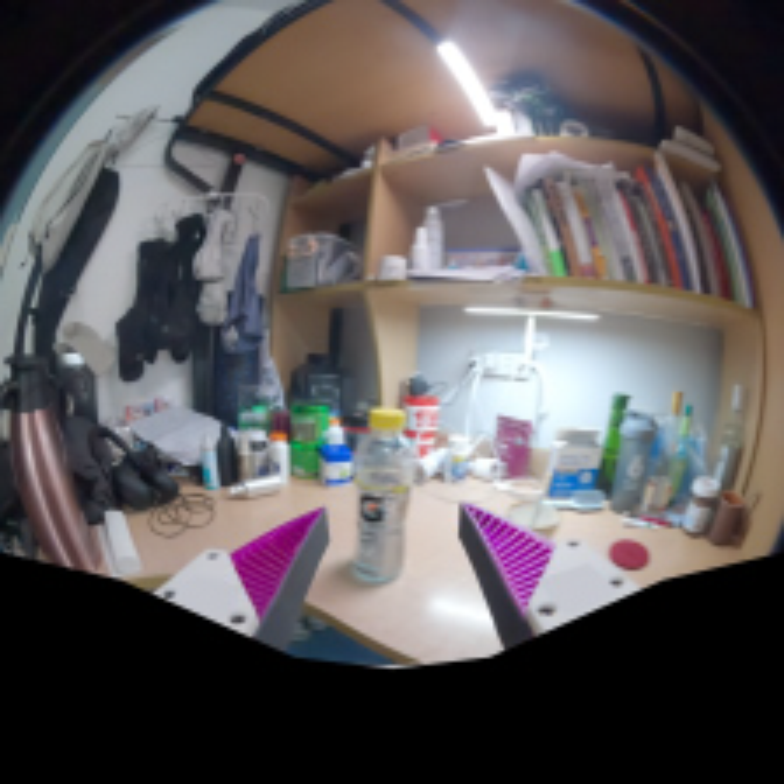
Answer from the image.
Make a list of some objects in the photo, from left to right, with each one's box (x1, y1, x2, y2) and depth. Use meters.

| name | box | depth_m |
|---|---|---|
| black cable | [147, 494, 214, 539] | 0.453 |
| blue glue bottle | [318, 420, 354, 486] | 0.658 |
| clear plastic bottle | [354, 410, 416, 584] | 0.342 |
| book | [528, 186, 567, 276] | 0.525 |
| book | [542, 178, 581, 276] | 0.496 |
| book | [556, 178, 598, 276] | 0.473 |
| book | [570, 182, 609, 280] | 0.462 |
| green bottle | [598, 396, 630, 494] | 0.590 |
| gray water bottle | [609, 410, 658, 514] | 0.480 |

